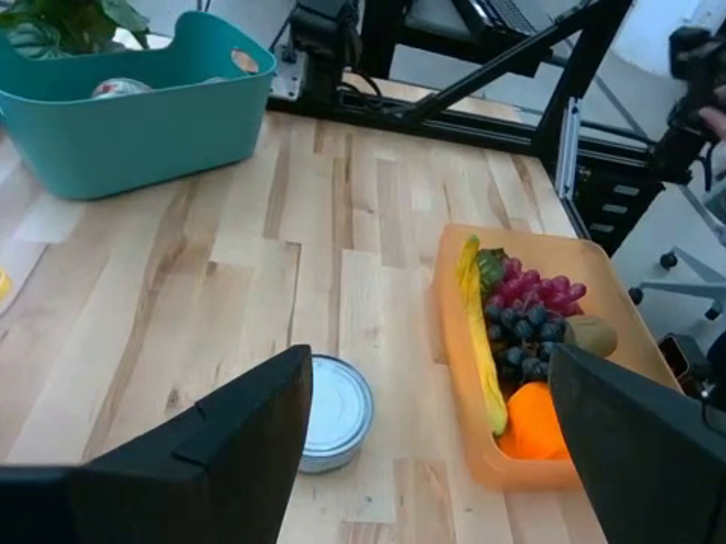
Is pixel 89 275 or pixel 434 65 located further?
pixel 434 65

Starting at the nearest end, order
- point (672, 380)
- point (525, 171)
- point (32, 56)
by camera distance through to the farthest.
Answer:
point (672, 380)
point (32, 56)
point (525, 171)

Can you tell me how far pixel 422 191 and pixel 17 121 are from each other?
0.44m

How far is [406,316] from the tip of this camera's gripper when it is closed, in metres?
0.38

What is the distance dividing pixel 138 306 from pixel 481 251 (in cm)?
32.7

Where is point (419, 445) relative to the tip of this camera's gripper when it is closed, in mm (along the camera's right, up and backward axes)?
(30, -120, -285)

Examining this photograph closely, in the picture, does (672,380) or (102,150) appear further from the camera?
(102,150)

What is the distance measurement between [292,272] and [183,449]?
17.50 inches

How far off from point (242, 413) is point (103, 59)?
0.64 m

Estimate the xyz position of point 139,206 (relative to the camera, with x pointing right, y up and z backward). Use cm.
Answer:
(-23.5, 7.0, -53.0)

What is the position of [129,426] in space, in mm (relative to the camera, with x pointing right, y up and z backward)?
(-169, -113, -362)

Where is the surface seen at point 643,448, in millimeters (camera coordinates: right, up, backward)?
(43, -27, -71)

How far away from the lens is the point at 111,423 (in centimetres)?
36.2

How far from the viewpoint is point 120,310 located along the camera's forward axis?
43.2 cm

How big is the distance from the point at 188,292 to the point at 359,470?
226 mm

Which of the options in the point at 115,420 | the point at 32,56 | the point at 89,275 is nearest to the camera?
the point at 115,420

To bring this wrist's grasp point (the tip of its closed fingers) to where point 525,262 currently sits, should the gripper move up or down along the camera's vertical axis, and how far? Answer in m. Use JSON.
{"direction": "up", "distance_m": 0.031}

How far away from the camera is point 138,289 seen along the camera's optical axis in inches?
17.80

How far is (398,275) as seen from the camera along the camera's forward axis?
1.739ft

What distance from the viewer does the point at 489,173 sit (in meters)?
0.73

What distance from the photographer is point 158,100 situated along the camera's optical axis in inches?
18.60

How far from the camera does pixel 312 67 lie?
68.9 cm

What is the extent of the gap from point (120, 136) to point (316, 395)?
31.7 cm

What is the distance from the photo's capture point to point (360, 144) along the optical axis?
2.331 ft

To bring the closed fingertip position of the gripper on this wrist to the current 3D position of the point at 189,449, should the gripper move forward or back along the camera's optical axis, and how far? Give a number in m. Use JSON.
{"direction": "back", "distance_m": 0.046}

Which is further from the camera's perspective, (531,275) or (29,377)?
(531,275)

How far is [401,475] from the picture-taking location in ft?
1.22
